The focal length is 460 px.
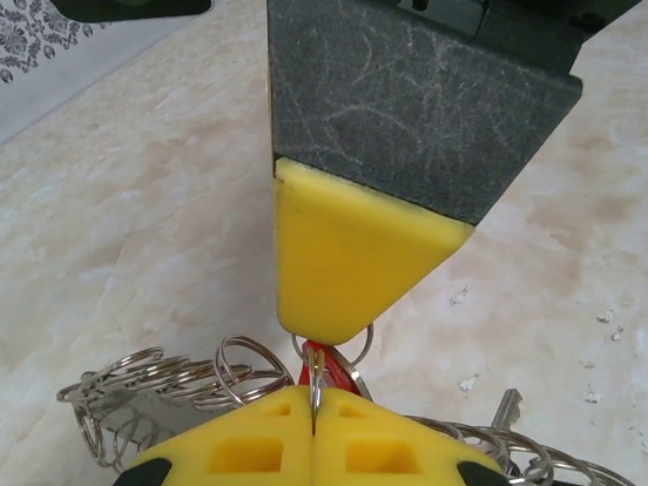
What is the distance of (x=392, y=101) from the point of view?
0.08m

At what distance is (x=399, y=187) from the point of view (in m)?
0.08

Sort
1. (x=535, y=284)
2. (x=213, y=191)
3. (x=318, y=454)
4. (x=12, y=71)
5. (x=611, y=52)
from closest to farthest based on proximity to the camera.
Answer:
(x=318, y=454) < (x=535, y=284) < (x=213, y=191) < (x=611, y=52) < (x=12, y=71)

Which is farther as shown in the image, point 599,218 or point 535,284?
point 599,218

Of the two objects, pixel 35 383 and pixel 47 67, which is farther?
pixel 47 67

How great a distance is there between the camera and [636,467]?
0.19 m

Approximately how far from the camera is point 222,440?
0.232ft

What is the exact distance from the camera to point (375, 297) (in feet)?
0.28

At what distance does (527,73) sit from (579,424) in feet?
0.60

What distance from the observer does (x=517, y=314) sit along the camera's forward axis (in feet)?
0.81

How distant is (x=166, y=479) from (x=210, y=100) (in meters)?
0.46

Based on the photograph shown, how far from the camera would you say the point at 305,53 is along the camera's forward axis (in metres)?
0.08

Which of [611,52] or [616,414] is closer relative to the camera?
[616,414]

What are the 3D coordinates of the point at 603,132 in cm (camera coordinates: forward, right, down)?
(34.3, 20.6, -8.2)

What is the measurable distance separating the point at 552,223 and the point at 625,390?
110 millimetres

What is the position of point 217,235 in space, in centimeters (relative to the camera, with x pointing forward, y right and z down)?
(32.6, -7.5, -0.5)

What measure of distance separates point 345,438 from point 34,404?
0.826 ft

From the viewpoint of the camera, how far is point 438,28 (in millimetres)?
78

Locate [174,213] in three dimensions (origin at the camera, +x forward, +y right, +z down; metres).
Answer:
(0.351, -0.115, -0.023)

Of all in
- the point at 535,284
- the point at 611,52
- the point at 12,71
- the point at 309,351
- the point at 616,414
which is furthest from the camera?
the point at 12,71

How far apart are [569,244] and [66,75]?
578mm

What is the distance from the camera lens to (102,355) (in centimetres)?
26.8

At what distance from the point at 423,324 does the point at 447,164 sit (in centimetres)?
18.7
